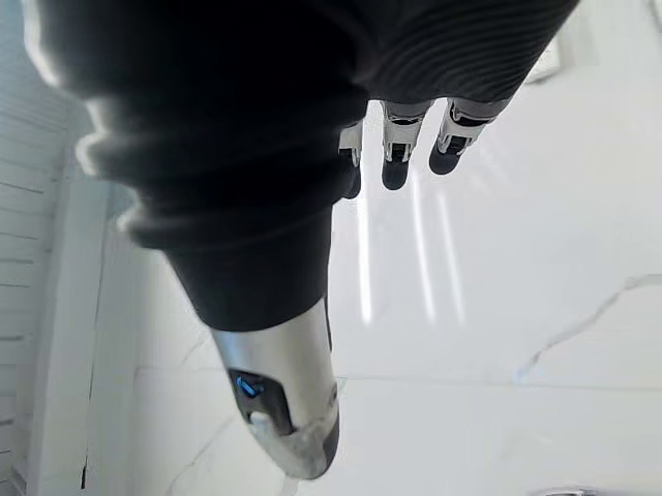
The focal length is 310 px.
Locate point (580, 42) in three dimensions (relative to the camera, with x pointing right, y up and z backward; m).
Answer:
(0.461, 0.391, -0.551)

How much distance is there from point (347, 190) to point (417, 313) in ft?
2.017

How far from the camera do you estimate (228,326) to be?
0.065m

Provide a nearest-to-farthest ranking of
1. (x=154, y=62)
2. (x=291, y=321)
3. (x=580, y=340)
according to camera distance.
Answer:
(x=154, y=62)
(x=291, y=321)
(x=580, y=340)

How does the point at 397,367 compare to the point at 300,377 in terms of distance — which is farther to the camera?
the point at 397,367

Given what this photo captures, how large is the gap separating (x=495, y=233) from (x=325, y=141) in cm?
63.4

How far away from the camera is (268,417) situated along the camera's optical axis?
0.075 metres

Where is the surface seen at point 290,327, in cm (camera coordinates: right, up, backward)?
(-0.7, -1.4, -6.7)

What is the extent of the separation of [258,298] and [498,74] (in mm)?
82

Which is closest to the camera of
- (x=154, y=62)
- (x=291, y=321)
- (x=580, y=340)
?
(x=154, y=62)

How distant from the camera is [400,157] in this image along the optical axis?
0.176 metres

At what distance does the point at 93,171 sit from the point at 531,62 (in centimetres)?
10.6

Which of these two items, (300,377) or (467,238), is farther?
(467,238)

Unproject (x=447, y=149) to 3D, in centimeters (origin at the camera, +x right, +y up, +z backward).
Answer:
(6.6, 6.0, -16.8)

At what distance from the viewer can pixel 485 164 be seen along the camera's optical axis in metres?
0.626

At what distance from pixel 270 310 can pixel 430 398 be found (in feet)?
2.053

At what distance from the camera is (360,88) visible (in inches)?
2.54

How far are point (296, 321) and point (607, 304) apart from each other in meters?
0.630

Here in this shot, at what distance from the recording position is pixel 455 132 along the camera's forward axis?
0.145 meters

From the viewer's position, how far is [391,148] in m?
0.170

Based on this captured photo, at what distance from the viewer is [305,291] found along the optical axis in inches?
2.60

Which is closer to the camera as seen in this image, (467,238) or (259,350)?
(259,350)

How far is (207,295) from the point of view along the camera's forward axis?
0.062m
